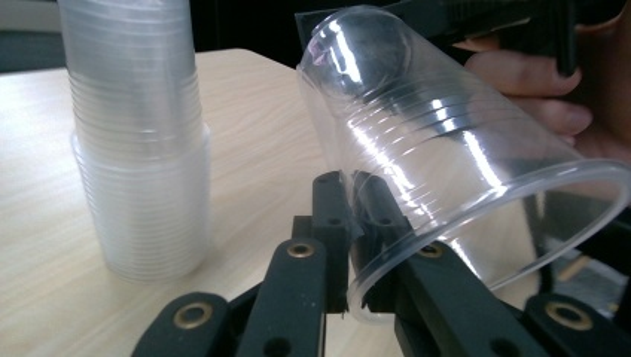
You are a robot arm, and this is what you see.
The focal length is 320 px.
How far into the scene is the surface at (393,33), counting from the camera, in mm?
115 millimeters.
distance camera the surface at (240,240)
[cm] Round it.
26 centimeters.
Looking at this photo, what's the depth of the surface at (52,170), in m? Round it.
0.27 meters.
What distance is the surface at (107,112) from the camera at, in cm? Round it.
14 centimeters.
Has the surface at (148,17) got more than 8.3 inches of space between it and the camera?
No.
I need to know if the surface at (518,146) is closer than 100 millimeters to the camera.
Yes.
